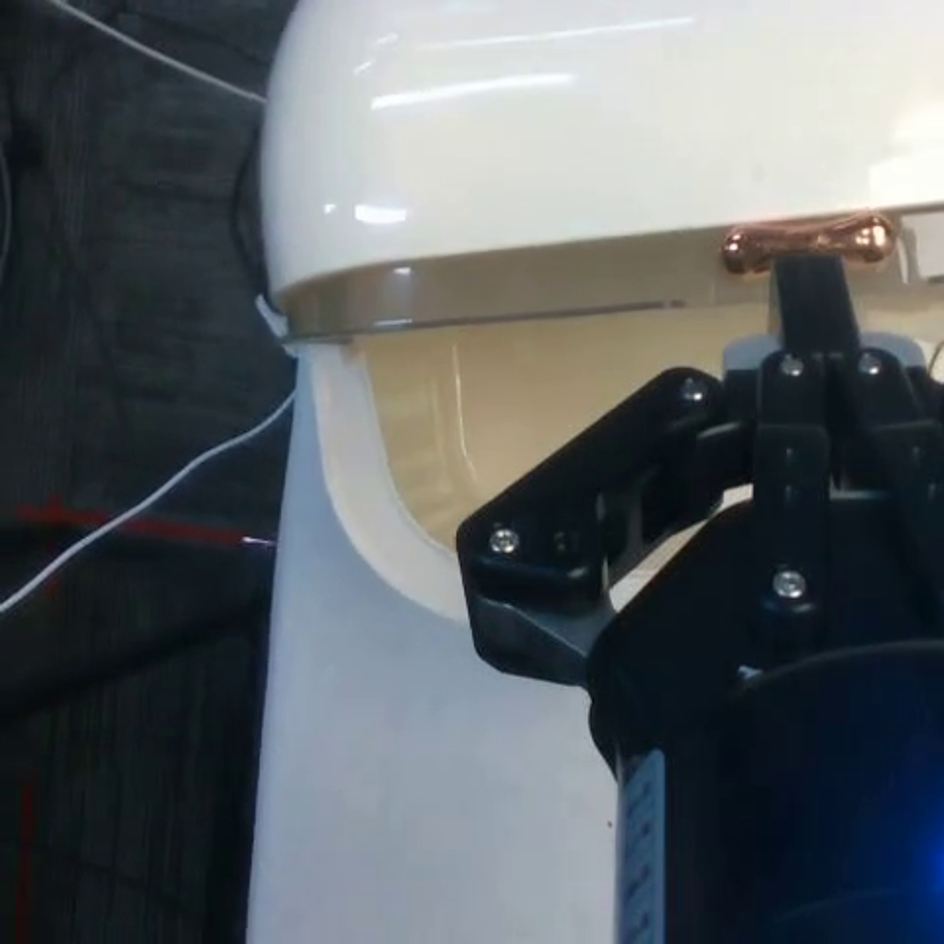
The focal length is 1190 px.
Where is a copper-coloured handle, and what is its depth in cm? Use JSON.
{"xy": [862, 236], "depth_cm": 30.3}
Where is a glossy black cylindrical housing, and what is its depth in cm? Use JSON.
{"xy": [915, 791], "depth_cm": 11.6}
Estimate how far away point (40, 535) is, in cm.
146.4
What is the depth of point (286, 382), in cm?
142.0
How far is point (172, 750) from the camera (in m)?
1.464
